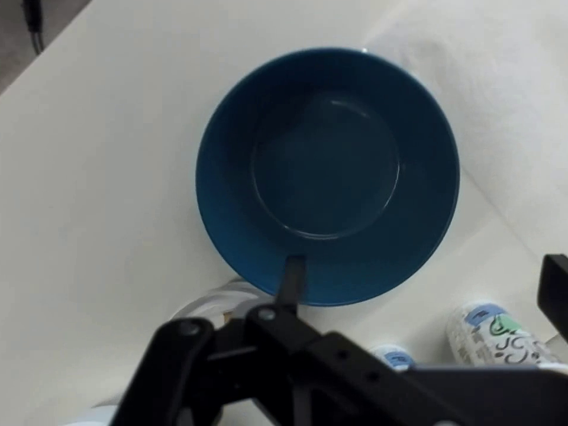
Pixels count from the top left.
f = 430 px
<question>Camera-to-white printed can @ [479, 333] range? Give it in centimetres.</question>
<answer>36.5</answer>
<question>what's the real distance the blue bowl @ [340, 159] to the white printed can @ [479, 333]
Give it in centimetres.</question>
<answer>18.7</answer>
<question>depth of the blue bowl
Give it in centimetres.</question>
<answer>34.4</answer>
